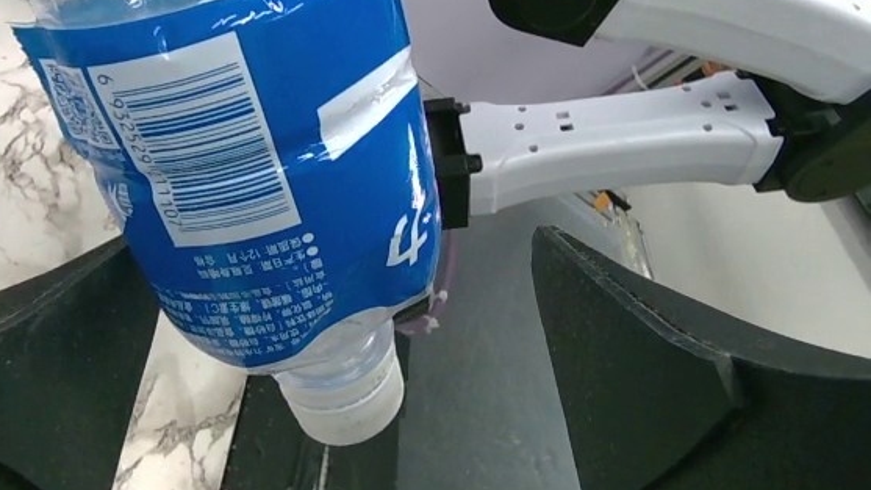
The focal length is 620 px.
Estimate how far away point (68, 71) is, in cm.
8.3
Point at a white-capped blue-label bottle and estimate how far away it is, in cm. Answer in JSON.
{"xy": [216, 46], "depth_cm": 7.9}
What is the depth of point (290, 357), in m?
0.11
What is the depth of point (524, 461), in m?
0.50
